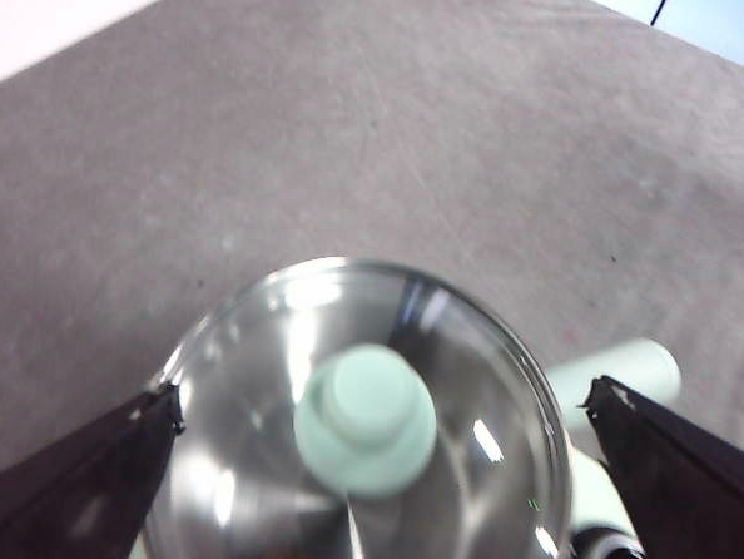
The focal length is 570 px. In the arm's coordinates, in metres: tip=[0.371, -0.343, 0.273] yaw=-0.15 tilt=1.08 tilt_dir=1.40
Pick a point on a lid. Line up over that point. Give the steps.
Lid: pixel (353, 424)
Where the gripper would land: (377, 535)
Gap right in the picture: about -0.009 m
Gap up in the picture: about 0.021 m
Picture right, in the arm's axes = (cos(yaw), sin(yaw)) = (cos(-0.15), sin(-0.15)) = (0.989, -0.149)
Picture up, in the arm's axes = (-sin(yaw), cos(yaw)) = (0.149, 0.989)
Move = gap right * picture right + gap up * picture up = -0.009 * (0.989, -0.149) + 0.021 * (0.149, 0.989) = (-0.006, 0.022) m
Goal = tip + move = (0.371, -0.343) + (-0.006, 0.022) = (0.365, -0.321) m
Distance to move = sqrt((-0.006)^2 + 0.022^2) = 0.023 m
Lined up before moving (within 0.02 m)? 0.023 >= 0.02, so no
